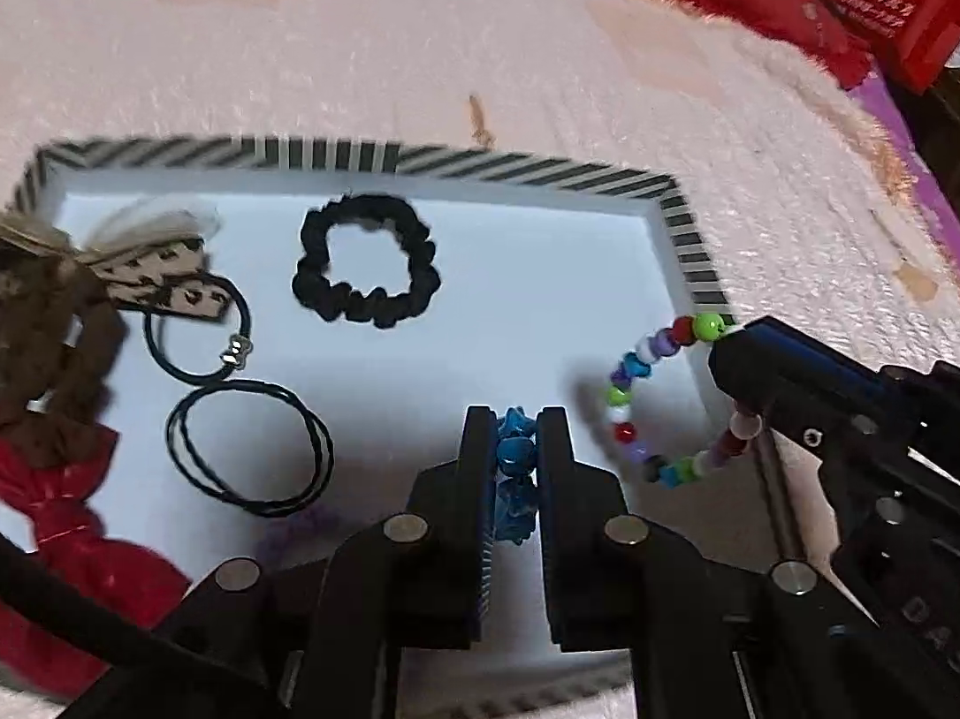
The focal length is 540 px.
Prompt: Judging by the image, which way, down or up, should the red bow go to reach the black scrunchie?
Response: up

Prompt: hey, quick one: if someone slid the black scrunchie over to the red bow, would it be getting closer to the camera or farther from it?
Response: closer

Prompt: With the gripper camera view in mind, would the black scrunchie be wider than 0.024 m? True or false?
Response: true

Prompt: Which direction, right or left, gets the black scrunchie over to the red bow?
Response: left

